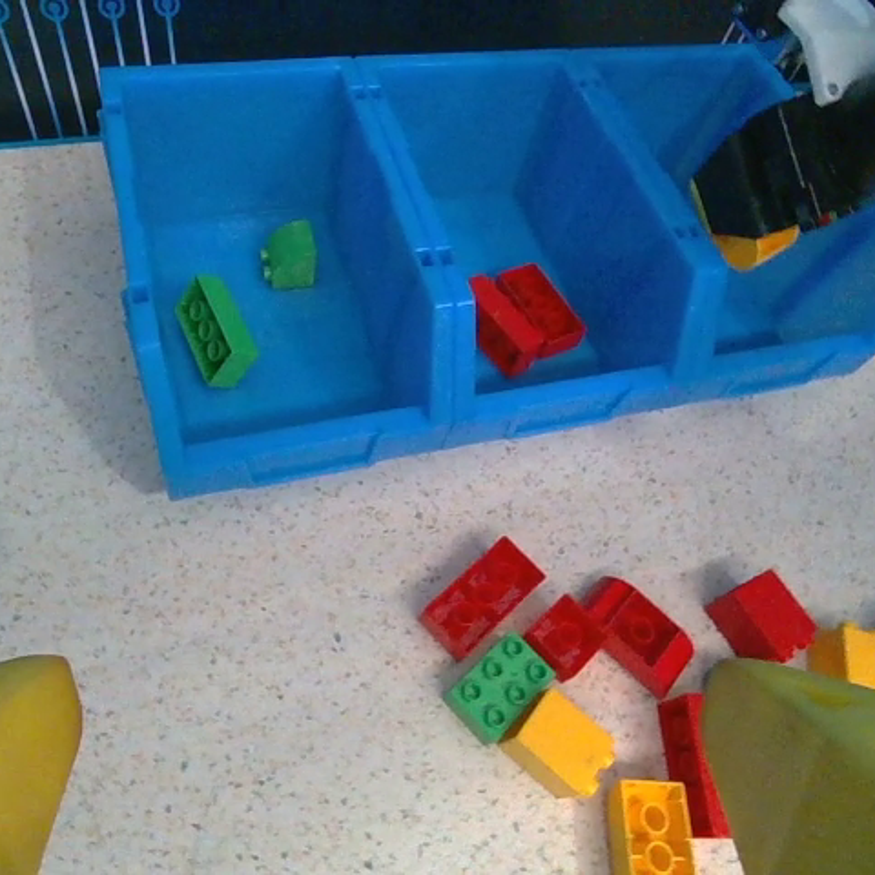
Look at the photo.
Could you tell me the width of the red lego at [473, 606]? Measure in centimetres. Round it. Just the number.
3
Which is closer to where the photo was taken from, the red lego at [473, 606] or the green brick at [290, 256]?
red lego
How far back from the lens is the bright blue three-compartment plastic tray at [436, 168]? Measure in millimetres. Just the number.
519
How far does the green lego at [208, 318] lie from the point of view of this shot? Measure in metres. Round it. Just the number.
0.43
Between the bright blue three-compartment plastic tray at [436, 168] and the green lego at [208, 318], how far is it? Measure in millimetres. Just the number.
211
